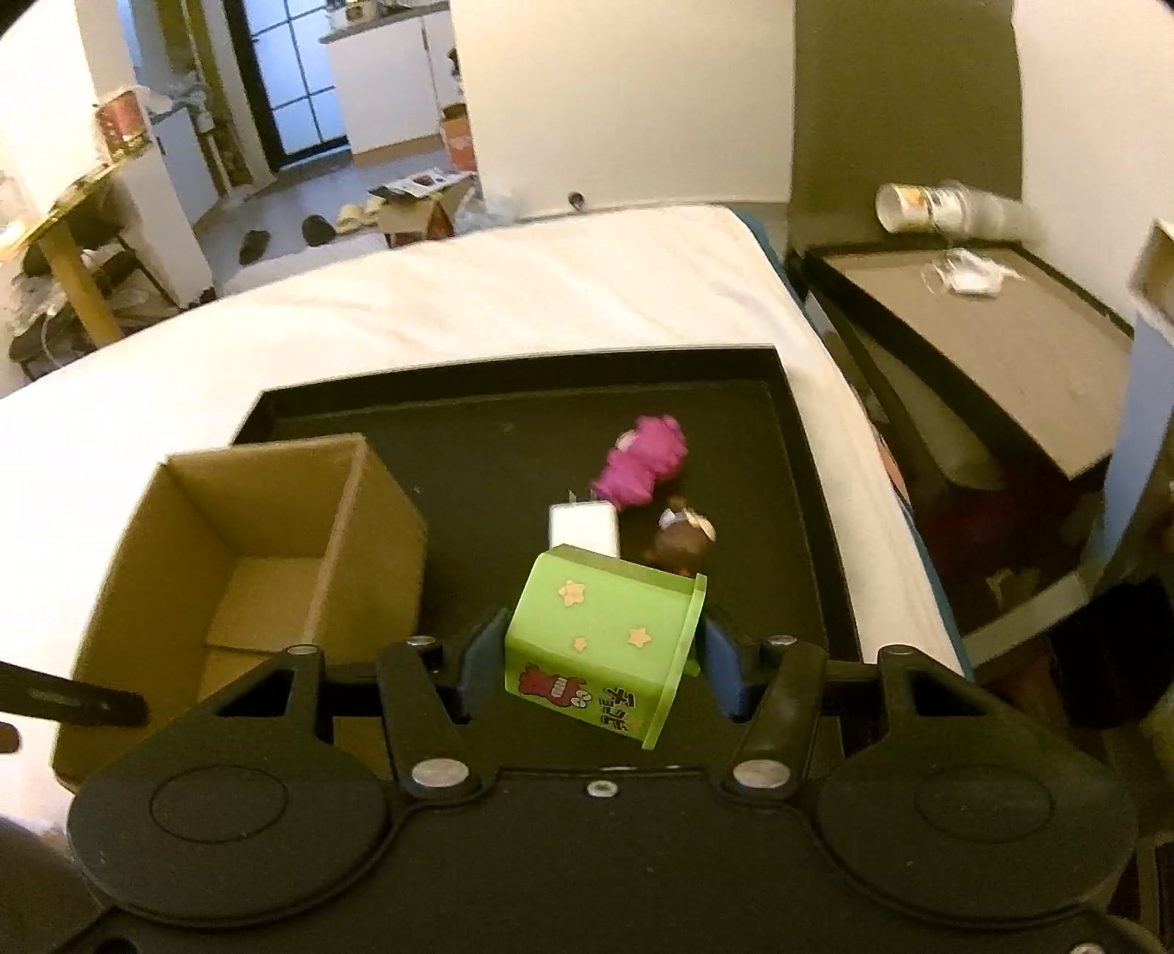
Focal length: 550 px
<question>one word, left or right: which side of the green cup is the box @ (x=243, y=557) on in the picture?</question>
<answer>left</answer>
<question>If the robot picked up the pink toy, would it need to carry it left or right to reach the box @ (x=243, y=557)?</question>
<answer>left</answer>
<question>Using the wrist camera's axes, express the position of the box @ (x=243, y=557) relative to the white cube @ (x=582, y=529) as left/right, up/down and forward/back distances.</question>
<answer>0.231 m to the left, then 0.024 m down, then 0.013 m forward</answer>
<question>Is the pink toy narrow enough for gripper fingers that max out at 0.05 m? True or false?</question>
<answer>true</answer>
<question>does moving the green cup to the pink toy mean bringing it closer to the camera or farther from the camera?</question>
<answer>farther</answer>
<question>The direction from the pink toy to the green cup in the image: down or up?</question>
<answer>down</answer>
